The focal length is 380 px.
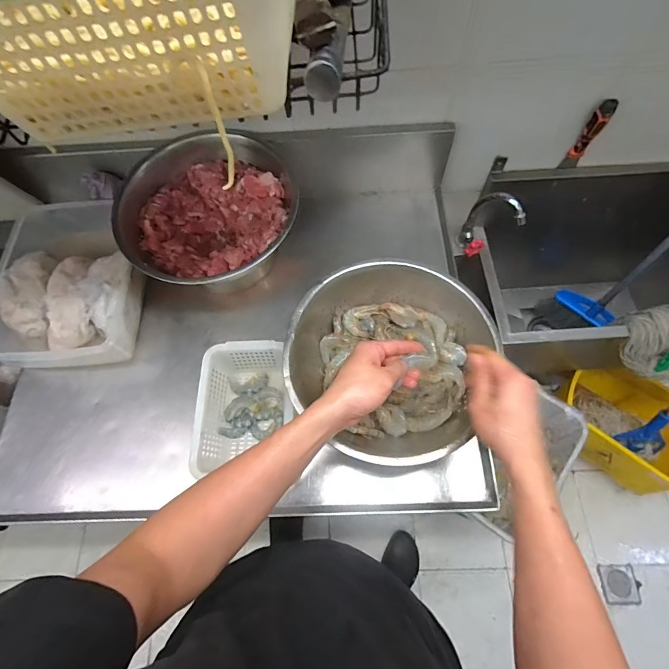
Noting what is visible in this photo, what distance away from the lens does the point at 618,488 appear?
4.441 ft

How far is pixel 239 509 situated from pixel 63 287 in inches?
23.25

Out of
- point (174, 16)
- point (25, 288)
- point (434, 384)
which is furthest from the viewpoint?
point (25, 288)

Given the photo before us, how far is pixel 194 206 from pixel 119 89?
50.9 cm

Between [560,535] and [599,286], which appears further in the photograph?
[599,286]

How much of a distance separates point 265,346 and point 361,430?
222 millimetres

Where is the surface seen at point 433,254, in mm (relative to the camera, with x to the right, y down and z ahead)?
(216, -173, 821)

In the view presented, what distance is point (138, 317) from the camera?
2.535 ft

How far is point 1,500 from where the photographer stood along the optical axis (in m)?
0.670

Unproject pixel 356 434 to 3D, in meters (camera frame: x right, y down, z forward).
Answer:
(0.035, 0.161, 0.608)

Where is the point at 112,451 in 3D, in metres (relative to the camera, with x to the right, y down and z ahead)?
(-0.401, 0.211, 0.683)

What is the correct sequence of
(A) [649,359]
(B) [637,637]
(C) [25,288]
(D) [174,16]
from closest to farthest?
(D) [174,16] → (C) [25,288] → (A) [649,359] → (B) [637,637]

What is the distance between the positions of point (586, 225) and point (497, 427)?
83.6cm

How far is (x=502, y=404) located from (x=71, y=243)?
2.764 feet

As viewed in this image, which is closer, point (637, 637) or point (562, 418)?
point (562, 418)

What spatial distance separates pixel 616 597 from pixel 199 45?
69.74 inches

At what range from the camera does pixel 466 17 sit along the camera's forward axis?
1.940ft

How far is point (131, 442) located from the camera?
0.690 metres

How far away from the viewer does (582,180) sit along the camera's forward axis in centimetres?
88.9

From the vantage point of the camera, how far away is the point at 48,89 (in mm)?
282

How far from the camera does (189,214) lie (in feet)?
2.553

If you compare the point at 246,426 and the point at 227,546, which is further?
the point at 246,426

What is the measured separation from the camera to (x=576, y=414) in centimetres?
101.0
